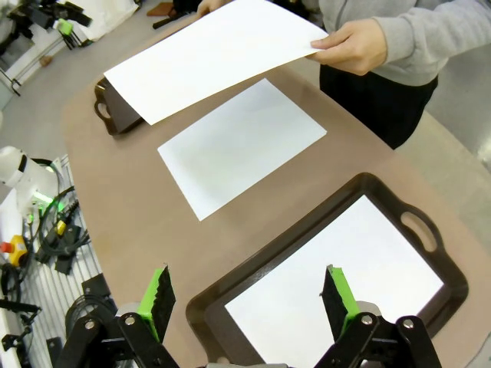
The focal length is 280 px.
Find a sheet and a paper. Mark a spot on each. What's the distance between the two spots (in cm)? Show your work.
Sheet: pixel (280, 314), depth ≈ 39.6 cm
Paper: pixel (258, 130), depth ≈ 55.4 cm
Difference in the image plane ≈ 31.5 cm
Depth difference = 55.4 - 39.6 = 15.8 cm
Straight-line distance = sqrt(difference in the image plane^2 + depth difference^2) = sqrt(31.5^2 + 15.8^2) = 35.2 cm
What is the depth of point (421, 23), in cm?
31.3
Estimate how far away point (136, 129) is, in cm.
63.3
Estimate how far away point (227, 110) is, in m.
0.59
